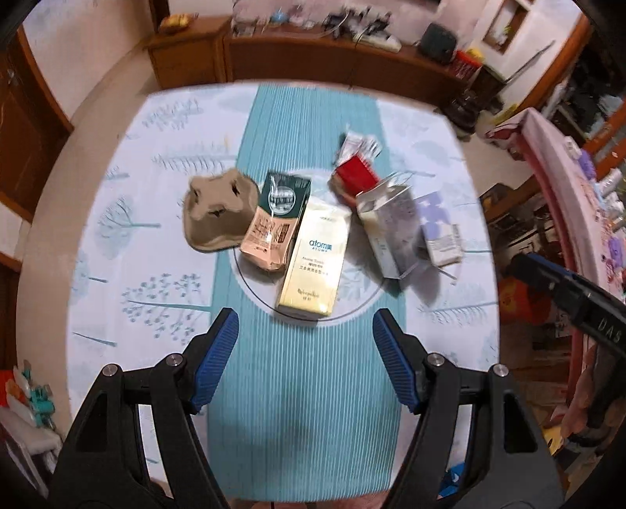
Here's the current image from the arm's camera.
Need depth of the surface at (254,361) from the camera. No need to be exact. Tell me briefly. Answer: Approximately 23 cm.
Let me know the depth of the cream box. No need to be exact. Tell me briefly. Answer: It's roughly 23 cm from the lens.
Where in the image can you see a desk? Answer: (129,243)
How far away does the surface at (270,303) sit from the point where this was shot? No need to be exact. Tell me briefly. Answer: Around 25 cm.
